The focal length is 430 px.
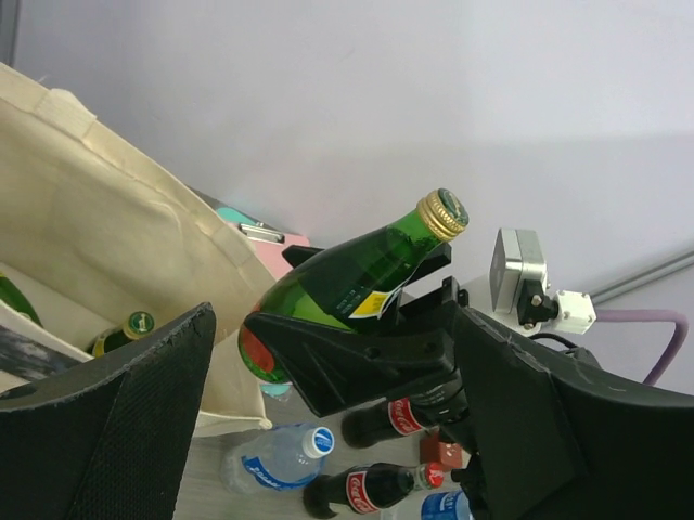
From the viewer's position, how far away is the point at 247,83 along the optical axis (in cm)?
62.1

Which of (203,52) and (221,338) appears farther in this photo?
(203,52)

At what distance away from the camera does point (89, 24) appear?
0.561 m

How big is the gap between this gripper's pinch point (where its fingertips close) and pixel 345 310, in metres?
0.103

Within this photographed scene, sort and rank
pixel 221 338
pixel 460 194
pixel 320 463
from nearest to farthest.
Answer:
pixel 221 338
pixel 320 463
pixel 460 194

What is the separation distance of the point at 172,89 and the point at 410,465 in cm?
75.4

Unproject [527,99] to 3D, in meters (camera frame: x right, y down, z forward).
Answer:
(0.265, -0.241, 0.625)

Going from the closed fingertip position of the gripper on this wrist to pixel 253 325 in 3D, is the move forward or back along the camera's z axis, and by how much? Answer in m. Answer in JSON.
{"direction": "forward", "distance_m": 0.110}

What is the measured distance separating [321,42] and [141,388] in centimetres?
57.9

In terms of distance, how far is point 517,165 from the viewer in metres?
0.721

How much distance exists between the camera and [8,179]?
43.0cm

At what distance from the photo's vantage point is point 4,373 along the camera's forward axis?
0.416 meters

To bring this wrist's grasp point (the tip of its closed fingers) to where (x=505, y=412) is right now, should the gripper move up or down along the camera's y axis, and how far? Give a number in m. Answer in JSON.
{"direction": "down", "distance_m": 0.019}

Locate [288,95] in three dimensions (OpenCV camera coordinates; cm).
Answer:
(-8.8, -24.8, 63.3)

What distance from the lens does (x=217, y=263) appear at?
0.426m

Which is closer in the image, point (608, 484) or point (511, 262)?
point (608, 484)

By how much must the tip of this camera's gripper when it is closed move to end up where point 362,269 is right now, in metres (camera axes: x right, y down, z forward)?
(0.012, -0.014, 0.097)

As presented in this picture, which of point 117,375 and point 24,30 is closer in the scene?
point 117,375

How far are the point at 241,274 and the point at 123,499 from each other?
1.120 feet

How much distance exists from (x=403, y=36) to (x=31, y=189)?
0.477m

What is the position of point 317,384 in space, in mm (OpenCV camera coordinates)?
(-19, 75, 260)

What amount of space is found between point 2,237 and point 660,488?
2.101ft

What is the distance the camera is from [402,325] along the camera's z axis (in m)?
0.259

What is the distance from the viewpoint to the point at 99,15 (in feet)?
1.811

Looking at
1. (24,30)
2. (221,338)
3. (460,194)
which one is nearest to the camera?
(221,338)

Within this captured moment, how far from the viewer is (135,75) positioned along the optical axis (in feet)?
2.017

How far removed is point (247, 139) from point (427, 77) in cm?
29.9
